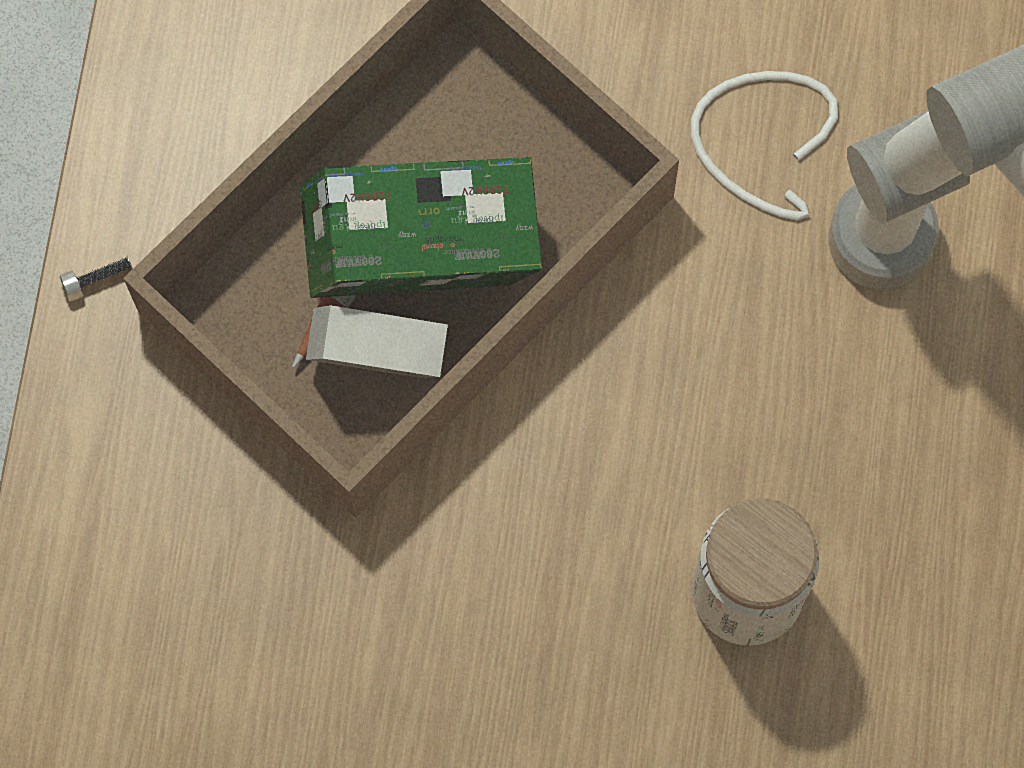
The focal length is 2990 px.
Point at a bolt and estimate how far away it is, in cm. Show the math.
Location: (92, 277)
Edges: (64, 288), (130, 262)
Apparent size = sqrt((130 - 64)^2 + (288 - 262)^2) = 71 px
Real size ≈ 4.6 cm
Distance from the camera = focal length * real size / apparent size = 2990 * 4.6 / 71 = 193.7 cm
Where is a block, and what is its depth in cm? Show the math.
Location: (376, 341)
Edges: (310, 331), (443, 352)
Apparent size = sqrt((443 - 310)^2 + (352 - 331)^2) = 135 px
Real size ≈ 8.7 cm
Distance from the camera = focal length * real size / apparent size = 2990 * 8.7 / 135 = 192.7 cm
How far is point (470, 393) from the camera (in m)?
1.919
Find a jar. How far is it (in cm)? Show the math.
Location: (755, 571)
Edges: (701, 550), (808, 593)
Apparent size = sqrt((808 - 701)^2 + (593 - 550)^2) = 115 px
Real size ≈ 6.9 cm
Distance from the camera = focal length * real size / apparent size = 2990 * 6.9 / 115 = 179.4 cm
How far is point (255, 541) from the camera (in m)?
1.916
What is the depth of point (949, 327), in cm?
195.1
